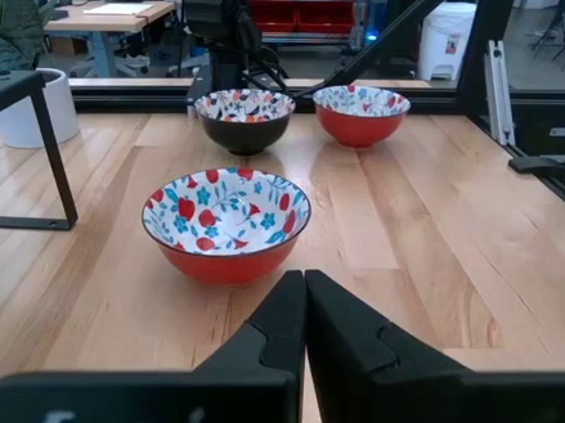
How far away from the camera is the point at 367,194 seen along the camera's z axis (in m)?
0.440

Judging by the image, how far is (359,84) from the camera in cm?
74.7

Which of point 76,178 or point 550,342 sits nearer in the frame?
point 550,342

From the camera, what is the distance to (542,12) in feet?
12.595

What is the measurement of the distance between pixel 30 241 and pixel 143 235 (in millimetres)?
97

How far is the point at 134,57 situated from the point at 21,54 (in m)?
2.060

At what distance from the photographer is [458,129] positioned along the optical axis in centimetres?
60.7

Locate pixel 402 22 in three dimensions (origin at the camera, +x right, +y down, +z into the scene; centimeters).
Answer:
(17.9, -28.4, 63.4)

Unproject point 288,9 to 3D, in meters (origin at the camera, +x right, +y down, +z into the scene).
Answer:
(0.057, -1.876, 3.901)

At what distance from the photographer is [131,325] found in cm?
27.9

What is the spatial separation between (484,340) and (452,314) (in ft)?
0.087

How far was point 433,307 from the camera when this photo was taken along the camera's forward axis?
0.305m

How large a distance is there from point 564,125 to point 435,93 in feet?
0.658

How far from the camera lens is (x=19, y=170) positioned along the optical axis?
1.505ft

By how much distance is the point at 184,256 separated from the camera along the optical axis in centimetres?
26.4

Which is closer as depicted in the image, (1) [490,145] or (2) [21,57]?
(2) [21,57]

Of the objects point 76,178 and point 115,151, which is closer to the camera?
point 76,178
